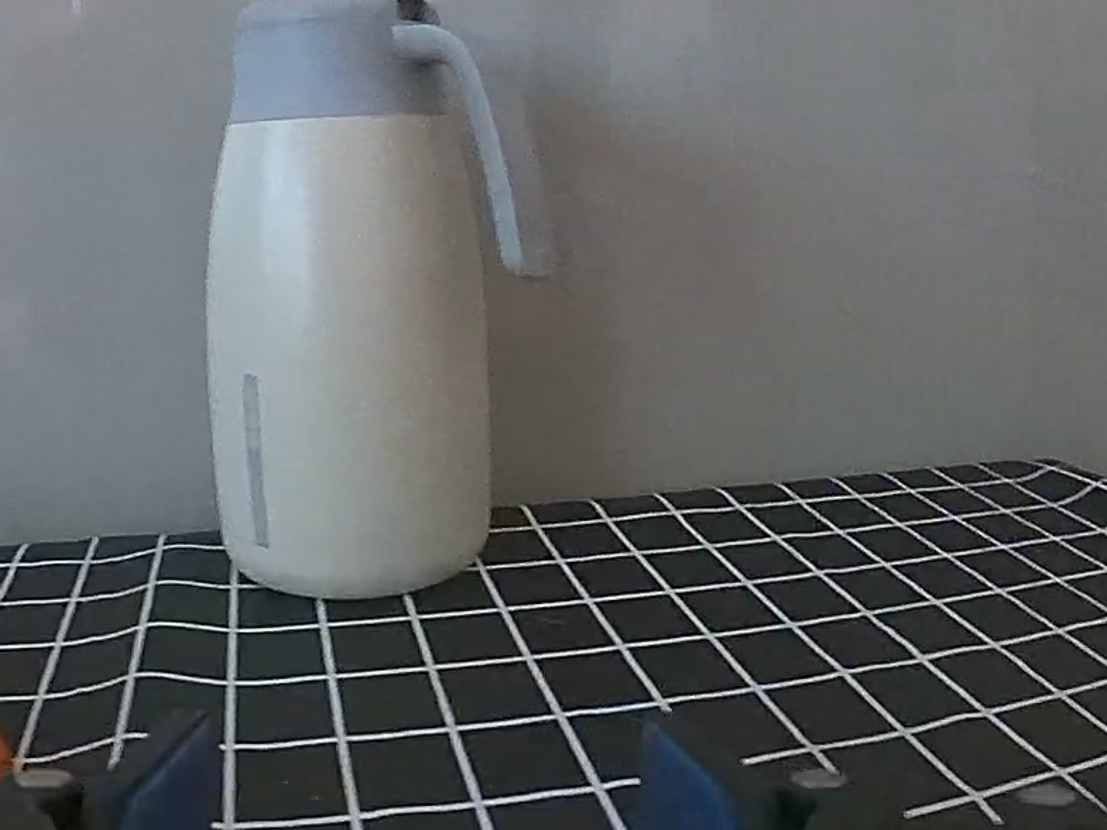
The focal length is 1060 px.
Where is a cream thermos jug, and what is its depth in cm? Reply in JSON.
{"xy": [343, 242], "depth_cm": 41.3}
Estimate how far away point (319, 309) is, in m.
0.419
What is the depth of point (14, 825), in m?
0.083
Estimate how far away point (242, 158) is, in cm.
42.4
